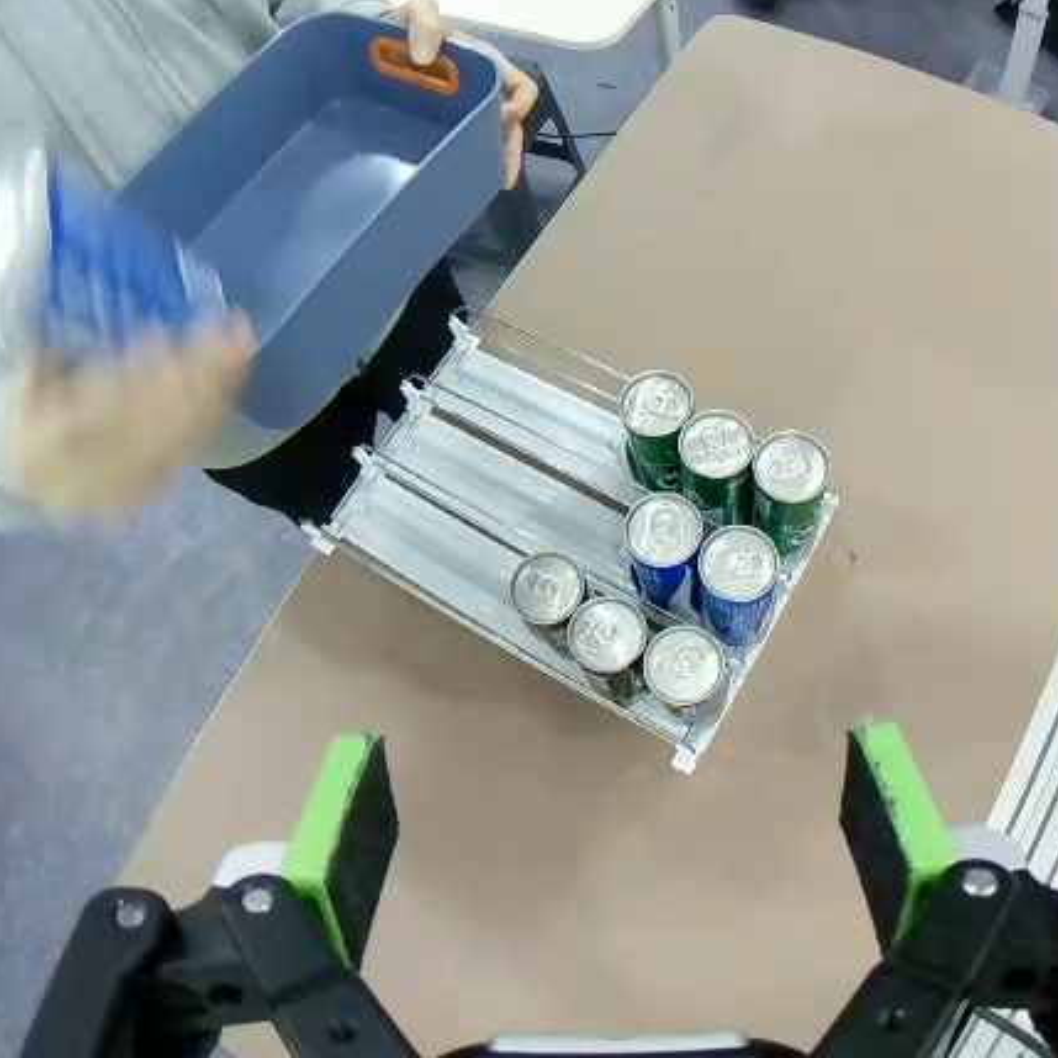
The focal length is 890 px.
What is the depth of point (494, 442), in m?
0.773
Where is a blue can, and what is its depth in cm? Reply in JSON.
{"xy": [741, 563], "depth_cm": 55.9}
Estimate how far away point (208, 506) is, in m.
1.829
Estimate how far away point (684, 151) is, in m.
0.890
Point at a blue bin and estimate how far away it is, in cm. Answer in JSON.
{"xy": [339, 164], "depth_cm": 62.5}
